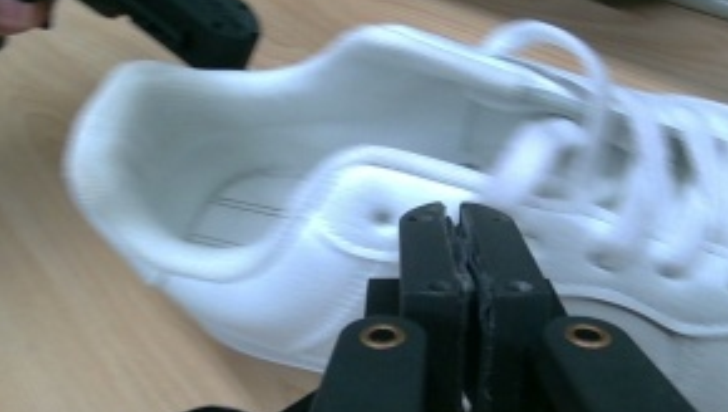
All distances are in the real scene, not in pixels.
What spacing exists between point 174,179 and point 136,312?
0.345 feet

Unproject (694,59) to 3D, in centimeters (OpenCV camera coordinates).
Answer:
(14.0, -6.2, 22.1)

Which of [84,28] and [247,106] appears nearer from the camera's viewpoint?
[247,106]

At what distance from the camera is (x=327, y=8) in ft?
1.050

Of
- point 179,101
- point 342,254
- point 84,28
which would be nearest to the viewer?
point 342,254

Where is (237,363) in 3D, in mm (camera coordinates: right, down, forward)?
(-52, 65, 227)

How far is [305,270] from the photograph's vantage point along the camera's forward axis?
0.128m

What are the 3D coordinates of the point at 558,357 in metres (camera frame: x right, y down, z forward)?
(0.024, 0.019, 0.065)

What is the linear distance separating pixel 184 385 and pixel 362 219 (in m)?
0.147

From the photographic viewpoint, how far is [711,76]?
8.42 inches

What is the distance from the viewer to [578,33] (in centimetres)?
24.9

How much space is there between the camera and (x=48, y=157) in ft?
1.121

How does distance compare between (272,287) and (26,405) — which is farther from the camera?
(26,405)

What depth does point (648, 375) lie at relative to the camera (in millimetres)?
60

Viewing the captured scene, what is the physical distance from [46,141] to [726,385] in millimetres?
370

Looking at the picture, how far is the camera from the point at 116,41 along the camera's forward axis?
1.244 feet

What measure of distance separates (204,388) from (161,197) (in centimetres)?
9.1

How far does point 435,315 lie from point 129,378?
20.9 cm

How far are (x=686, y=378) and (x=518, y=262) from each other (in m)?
0.079

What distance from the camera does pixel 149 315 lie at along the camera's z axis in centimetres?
25.6

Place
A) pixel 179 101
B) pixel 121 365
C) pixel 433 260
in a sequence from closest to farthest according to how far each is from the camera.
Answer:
pixel 433 260 → pixel 179 101 → pixel 121 365

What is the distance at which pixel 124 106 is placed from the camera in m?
0.166

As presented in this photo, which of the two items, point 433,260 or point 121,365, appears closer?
point 433,260
